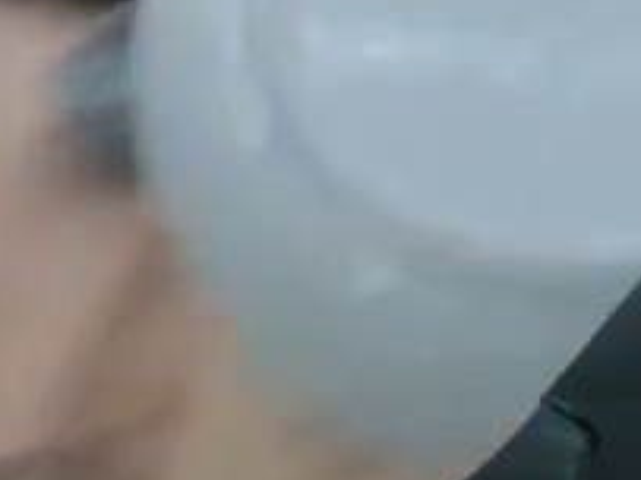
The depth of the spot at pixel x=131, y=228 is 22.7 in.
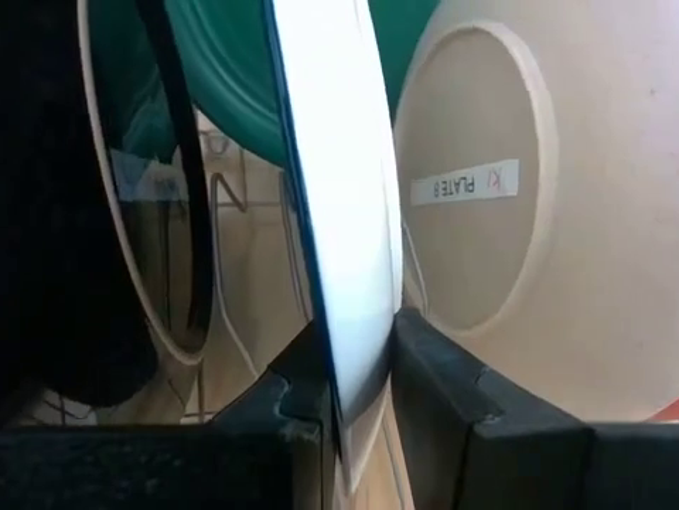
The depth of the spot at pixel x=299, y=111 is 2.8 in.
